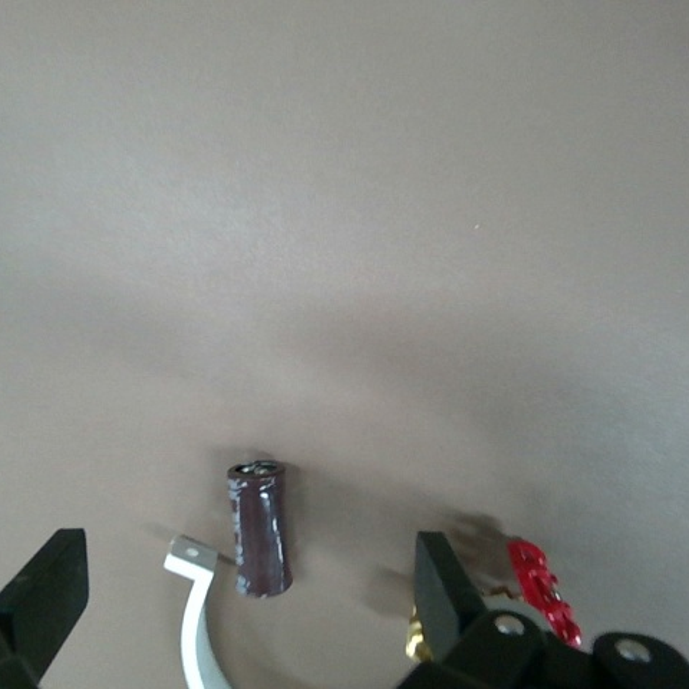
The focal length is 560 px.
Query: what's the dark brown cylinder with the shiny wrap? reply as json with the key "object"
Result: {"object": "electrolytic capacitor"}
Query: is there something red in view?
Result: yes, at the lower right
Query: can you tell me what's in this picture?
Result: a dark brown capacitor, a curved silvery handle-like piece and a shiny red item with a gold-coloured bit near it sit on a plain greyish surface, with black gripper fingers at the bottom edges.
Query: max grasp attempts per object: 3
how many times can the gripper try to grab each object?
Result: it can try up to 3 times per object.
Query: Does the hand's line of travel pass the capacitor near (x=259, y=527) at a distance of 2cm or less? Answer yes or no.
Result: no
